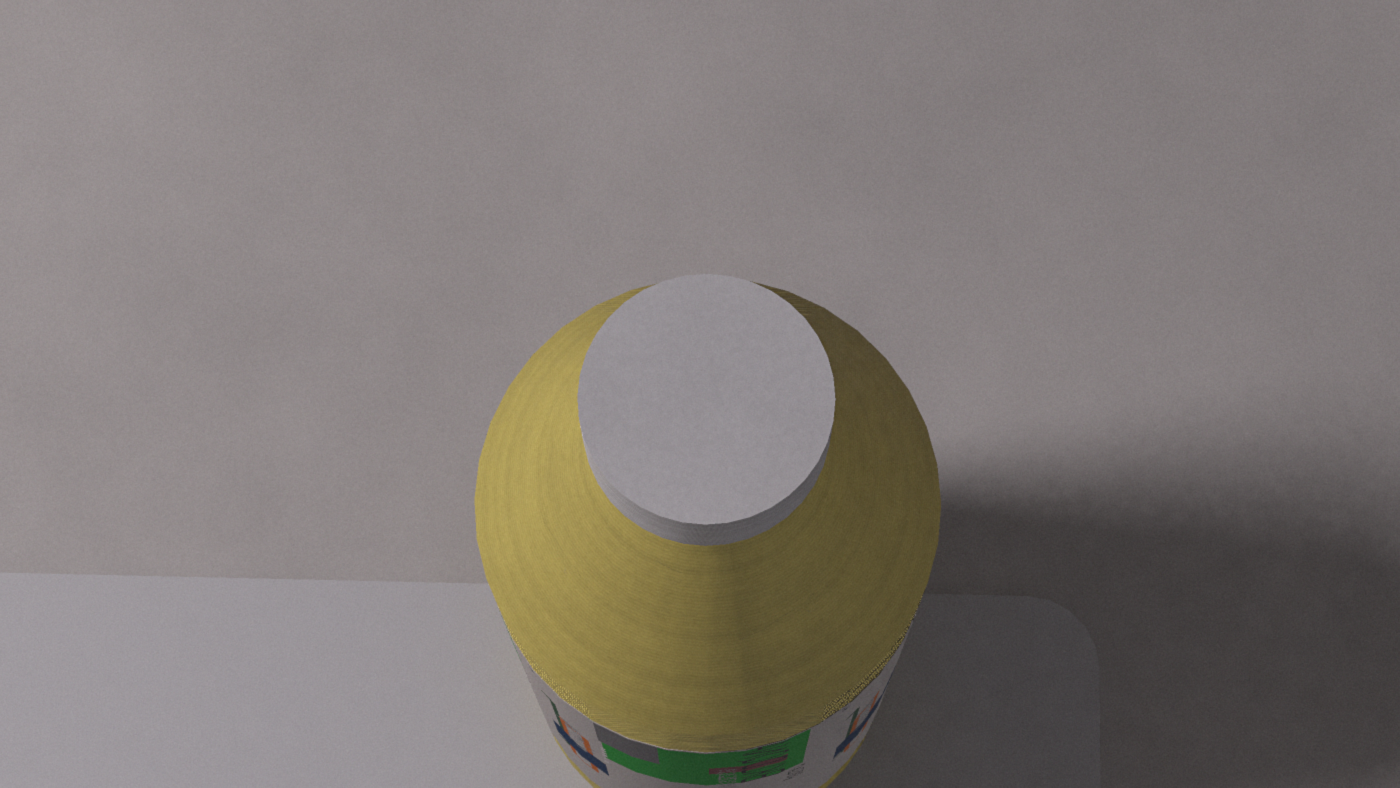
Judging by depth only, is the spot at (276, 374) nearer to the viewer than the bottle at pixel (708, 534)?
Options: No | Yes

No

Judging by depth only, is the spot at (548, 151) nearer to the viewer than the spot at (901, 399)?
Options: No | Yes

No

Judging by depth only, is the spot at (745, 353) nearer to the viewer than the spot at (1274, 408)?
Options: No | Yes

Yes

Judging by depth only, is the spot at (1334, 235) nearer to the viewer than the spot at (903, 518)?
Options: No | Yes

No

